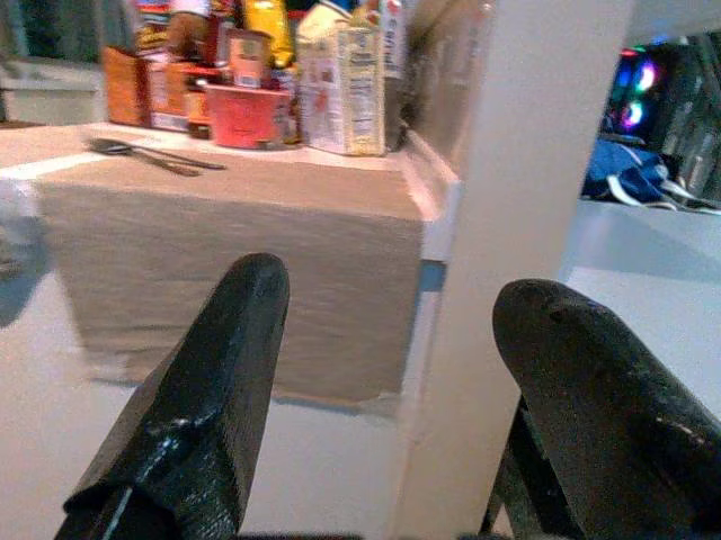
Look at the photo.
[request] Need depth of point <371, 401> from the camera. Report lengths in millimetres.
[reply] 432 mm
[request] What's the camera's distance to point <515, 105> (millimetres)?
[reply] 317 mm
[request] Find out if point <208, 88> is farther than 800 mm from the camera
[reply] no
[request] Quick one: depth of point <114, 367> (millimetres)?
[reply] 436 mm
